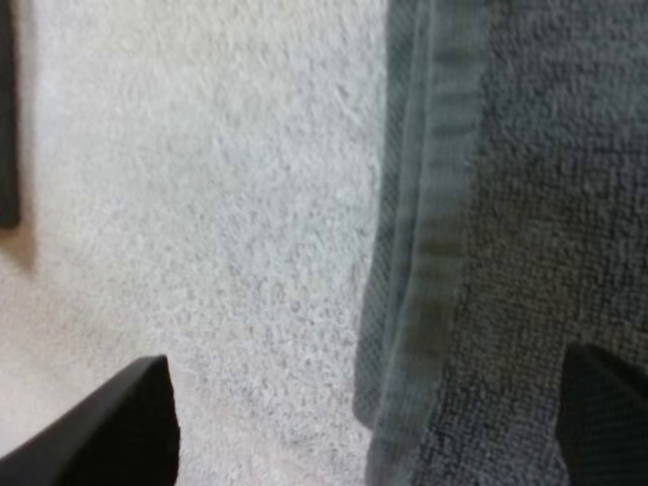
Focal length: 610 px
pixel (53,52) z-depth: 30.6 centimeters
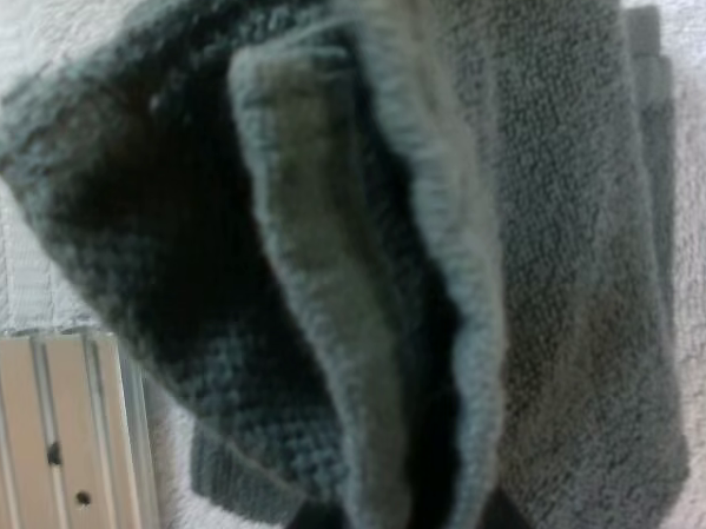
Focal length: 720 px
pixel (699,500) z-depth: 22.3 centimeters
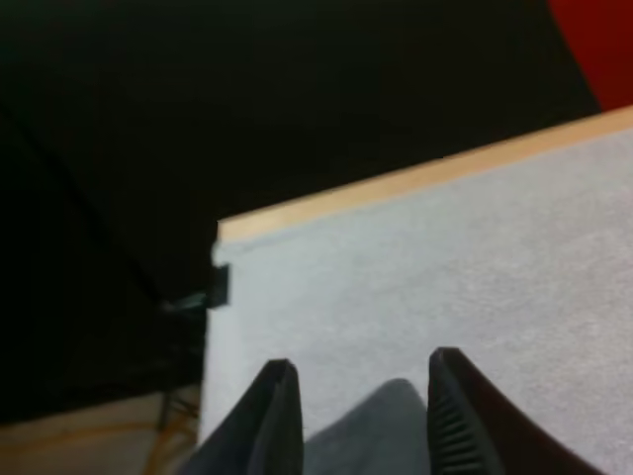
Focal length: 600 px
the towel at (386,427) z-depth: 49.3 centimeters
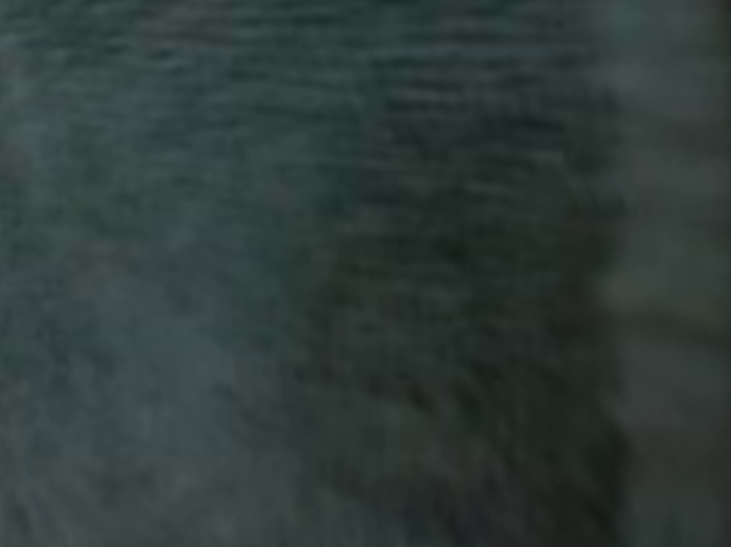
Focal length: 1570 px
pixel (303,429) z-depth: 13.3 centimeters
